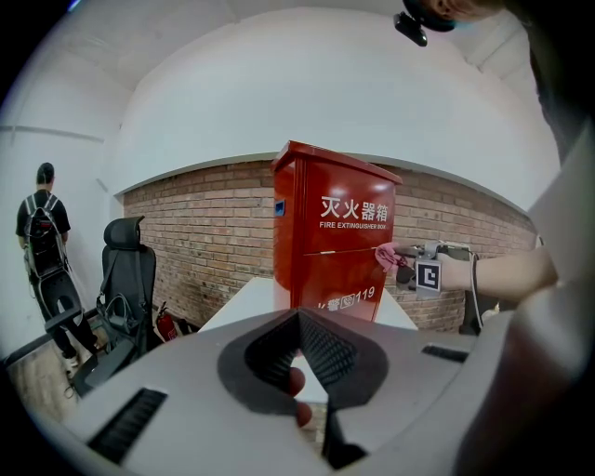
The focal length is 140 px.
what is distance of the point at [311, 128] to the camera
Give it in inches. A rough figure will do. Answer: Estimated at 21 in.
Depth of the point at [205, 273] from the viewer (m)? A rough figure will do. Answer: 0.93 m or so.
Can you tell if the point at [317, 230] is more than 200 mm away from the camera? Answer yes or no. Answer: Yes.
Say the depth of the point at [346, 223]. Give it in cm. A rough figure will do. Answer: I'd say 31 cm.
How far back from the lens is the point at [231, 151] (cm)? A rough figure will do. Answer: That's 62 cm.
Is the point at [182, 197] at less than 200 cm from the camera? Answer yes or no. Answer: Yes.
